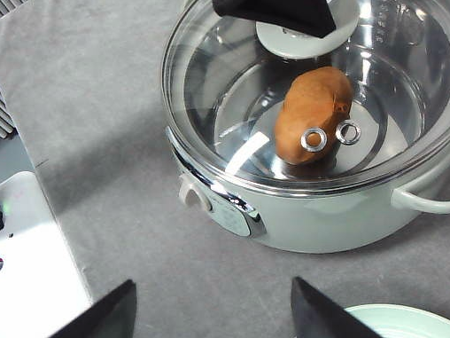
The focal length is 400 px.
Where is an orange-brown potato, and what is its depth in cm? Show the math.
Location: (317, 101)
Opposite edges: (289, 162), (336, 68)
Apparent size = √((336 - 289)² + (162 - 68)²) = 105 px
Real size ≈ 9.0 cm
Depth = focal length · real size / apparent size = 400 · 9.0 / 105 = 34.3 cm
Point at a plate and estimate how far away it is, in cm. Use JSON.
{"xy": [426, 334], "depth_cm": 31.8}
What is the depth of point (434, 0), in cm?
31.0
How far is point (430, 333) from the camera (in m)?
0.316
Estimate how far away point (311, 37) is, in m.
0.268
